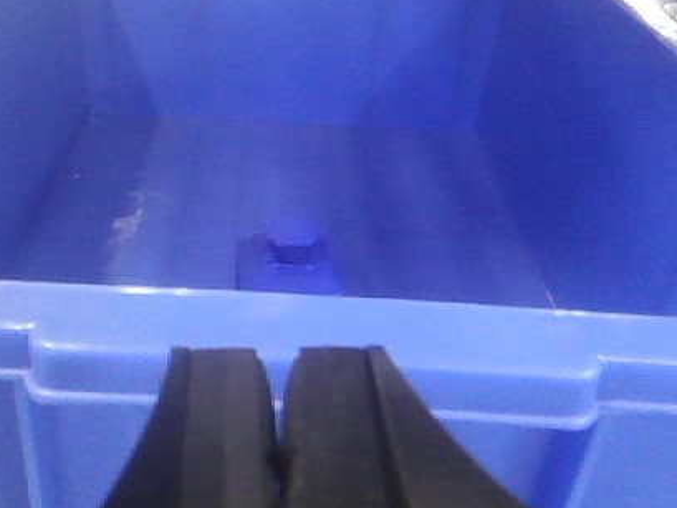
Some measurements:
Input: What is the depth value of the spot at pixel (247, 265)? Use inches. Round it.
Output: about 14 inches
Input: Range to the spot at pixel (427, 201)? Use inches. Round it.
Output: about 22 inches
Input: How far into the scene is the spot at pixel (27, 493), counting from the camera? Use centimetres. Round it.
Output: about 21 centimetres
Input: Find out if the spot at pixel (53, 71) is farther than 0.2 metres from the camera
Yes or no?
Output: yes
